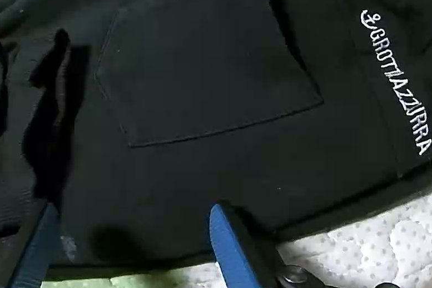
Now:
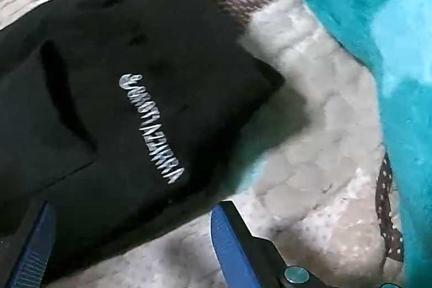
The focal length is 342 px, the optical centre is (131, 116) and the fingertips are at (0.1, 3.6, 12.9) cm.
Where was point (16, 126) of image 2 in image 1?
[203, 40]
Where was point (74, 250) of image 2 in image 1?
[288, 215]
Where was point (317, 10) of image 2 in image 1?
out of view
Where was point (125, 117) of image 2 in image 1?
[362, 62]
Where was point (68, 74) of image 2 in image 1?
out of view
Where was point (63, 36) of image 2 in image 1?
out of view
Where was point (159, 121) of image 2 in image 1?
[406, 76]
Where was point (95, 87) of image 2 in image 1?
[320, 16]
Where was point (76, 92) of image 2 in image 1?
[294, 17]
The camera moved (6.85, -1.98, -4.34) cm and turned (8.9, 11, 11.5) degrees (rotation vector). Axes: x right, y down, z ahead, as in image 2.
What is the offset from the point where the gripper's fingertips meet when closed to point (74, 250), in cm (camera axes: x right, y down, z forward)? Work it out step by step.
Same point in image 1: (288, 215)
Lens distortion: too large to triangulate
Depth by eye ≈ 16.0 cm
Right of the camera ≈ -2.8 cm
Down from the camera ≈ 6.7 cm
Offset = (right, down, depth) − fingertips = (-2.8, 6.7, 16.0) − (0.1, 3.6, 12.9) = (-2.9, 3.1, 3.1) cm
Would closing now pinch that exact spot? no
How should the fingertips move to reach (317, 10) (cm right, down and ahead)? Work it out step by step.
Same point in image 1: out of view, so can't triangulate
Depth by eye ≈ 16.4 cm
Right of the camera ≈ 10.4 cm
Down from the camera ≈ -5.9 cm
Offset = (right, down, depth) − fingertips = (10.4, -5.9, 16.4) − (0.1, 3.6, 12.9) = (10.3, -9.5, 3.5) cm
Would closing now pinch that exact spot? no
